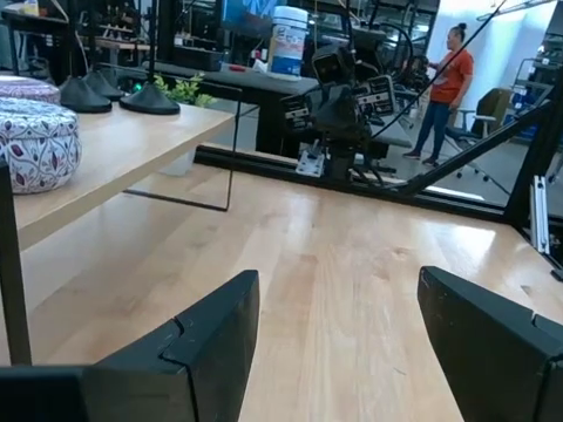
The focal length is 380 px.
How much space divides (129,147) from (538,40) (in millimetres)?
5233

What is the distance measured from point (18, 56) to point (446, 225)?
5228mm

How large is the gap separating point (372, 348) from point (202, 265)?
0.206 m

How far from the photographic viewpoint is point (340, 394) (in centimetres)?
29.5

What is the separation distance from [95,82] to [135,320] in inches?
11.69

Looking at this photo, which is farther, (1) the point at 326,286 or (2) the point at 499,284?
(2) the point at 499,284

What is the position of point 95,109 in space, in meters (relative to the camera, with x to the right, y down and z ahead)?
(-0.191, -0.105, 0.401)

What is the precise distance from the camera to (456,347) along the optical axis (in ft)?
0.270

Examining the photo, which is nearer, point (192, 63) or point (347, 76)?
point (347, 76)

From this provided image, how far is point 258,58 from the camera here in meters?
1.325

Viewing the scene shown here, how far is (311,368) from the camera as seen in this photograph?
31.6cm

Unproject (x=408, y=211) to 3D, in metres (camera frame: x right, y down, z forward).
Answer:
(0.242, 0.001, 0.710)

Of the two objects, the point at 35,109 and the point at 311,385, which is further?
the point at 311,385

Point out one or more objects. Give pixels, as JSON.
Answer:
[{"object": "person", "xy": [456, 70]}]

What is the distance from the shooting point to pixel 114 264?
414 mm

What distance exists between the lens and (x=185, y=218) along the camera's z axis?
1.780 ft

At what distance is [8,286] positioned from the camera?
0.167 meters

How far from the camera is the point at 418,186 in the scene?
2.393ft
